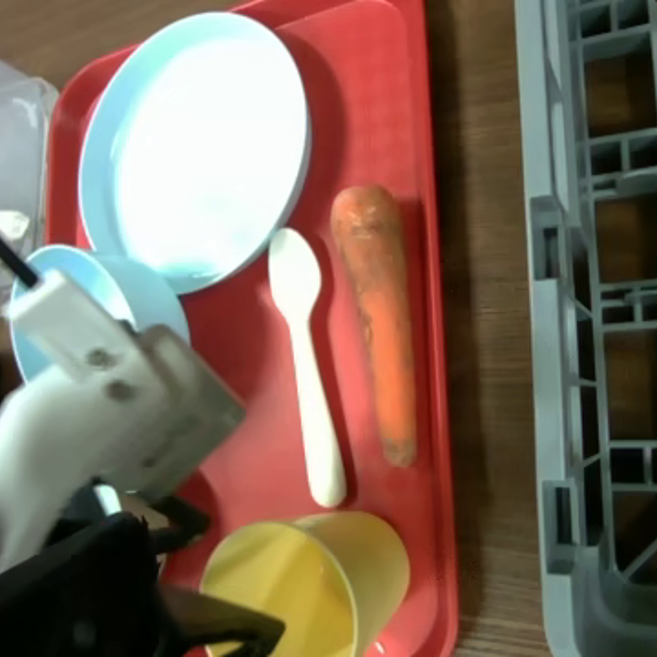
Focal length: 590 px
Prompt: How should the gripper move sideways to get away from the red tray seen at (354, 39): to the left or to the right?
Response: Right

Prompt: Relative to the carrot, is the gripper positioned on the left or the right in this image?
Response: Right

Prompt: Compare the pale blue-white bowl seen at (132, 291) and the plate seen at (196, 146): which one is closer to the gripper's fingertips?
Response: The pale blue-white bowl

Prompt: Picture-wise, does getting the red tray seen at (354, 39) to the pale blue-white bowl seen at (132, 291) require moving it down or up?
Response: Down

